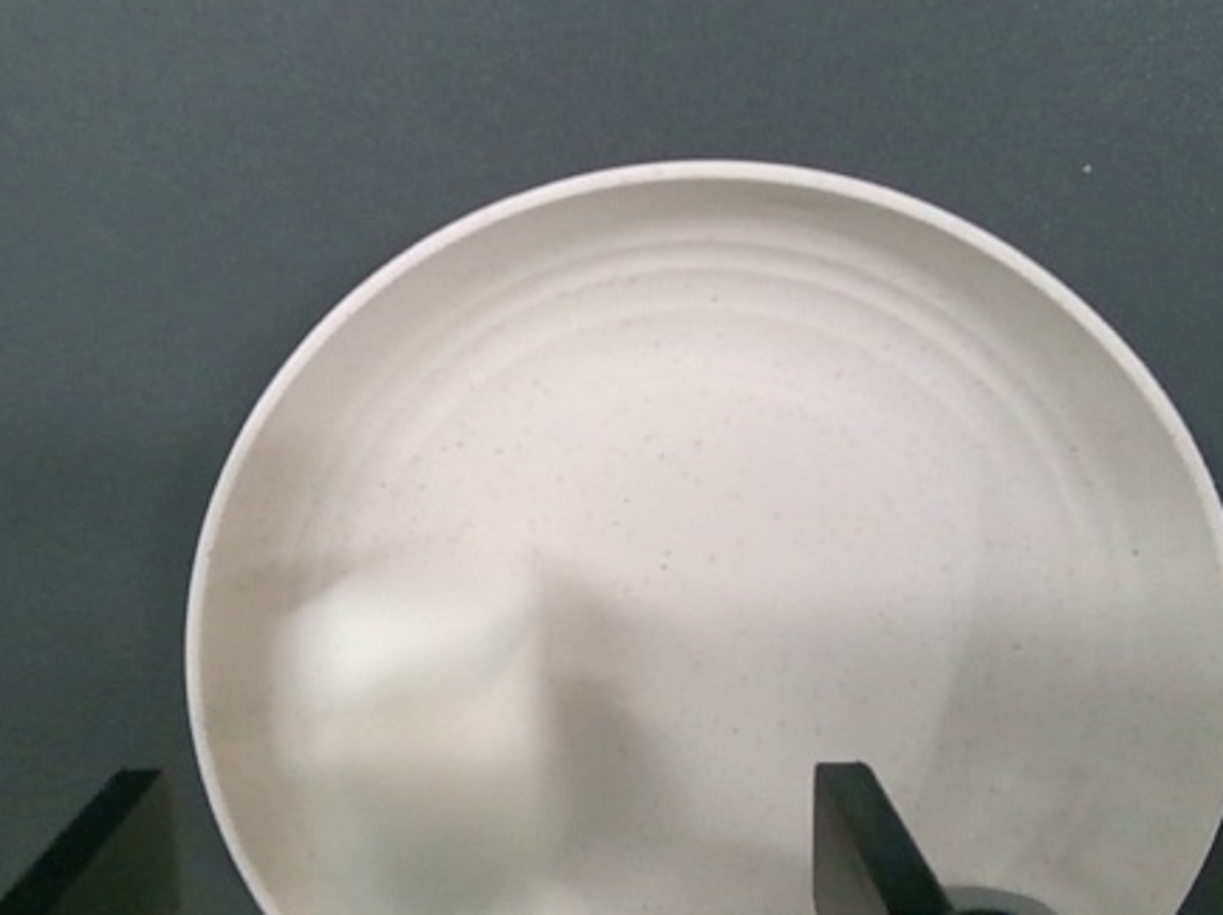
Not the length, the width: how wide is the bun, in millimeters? 57
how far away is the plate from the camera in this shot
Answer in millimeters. 215
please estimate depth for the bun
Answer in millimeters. 230
